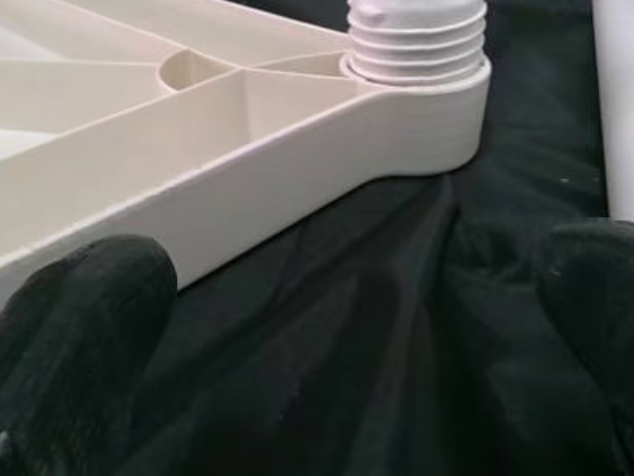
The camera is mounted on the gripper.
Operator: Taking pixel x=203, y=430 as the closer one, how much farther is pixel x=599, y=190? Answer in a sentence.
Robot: Along the depth axis, pixel x=599, y=190 lies beyond pixel x=203, y=430 by 2.8 inches.
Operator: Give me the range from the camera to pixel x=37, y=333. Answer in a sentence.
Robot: In this image, the depth of pixel x=37, y=333 is roughly 2.7 inches.
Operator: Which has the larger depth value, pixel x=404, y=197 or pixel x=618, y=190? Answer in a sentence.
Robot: Checking pixel x=404, y=197 against pixel x=618, y=190, the farther from the camera turns out to be pixel x=404, y=197.
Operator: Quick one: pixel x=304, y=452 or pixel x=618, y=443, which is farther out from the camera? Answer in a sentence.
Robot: Depth comparison of pixel x=618, y=443 and pixel x=304, y=452: the farther is pixel x=304, y=452.
